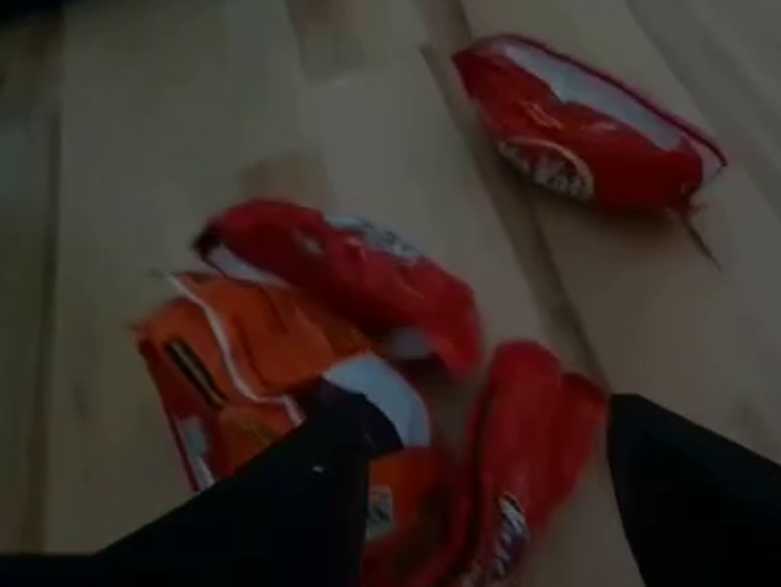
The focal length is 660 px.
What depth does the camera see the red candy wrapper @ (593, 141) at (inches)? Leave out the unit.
6.7
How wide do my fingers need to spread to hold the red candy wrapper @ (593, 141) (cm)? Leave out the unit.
3.6
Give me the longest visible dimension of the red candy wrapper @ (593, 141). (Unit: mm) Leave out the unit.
76
